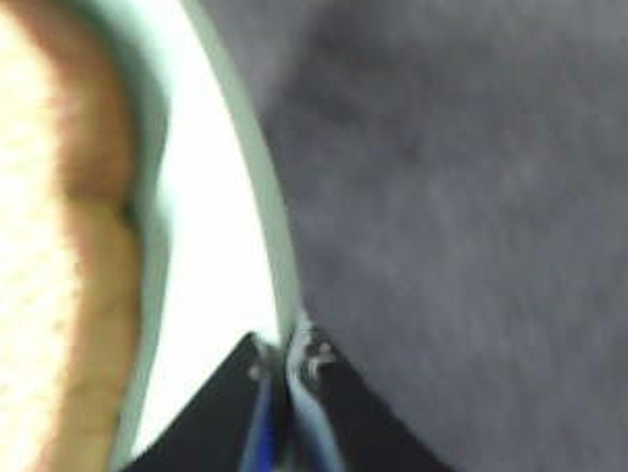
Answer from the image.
Comparing the spot at (407,42) and the spot at (320,408), the smaller distance from the camera belongs to the spot at (320,408).
Between the spot at (36,282) and the spot at (135,400), the distance is 3 cm.
In this photo, of the spot at (287,54) and the spot at (152,317), the more distant one is the spot at (287,54).
Measured from the camera, the spot at (108,71) is 16 cm away.
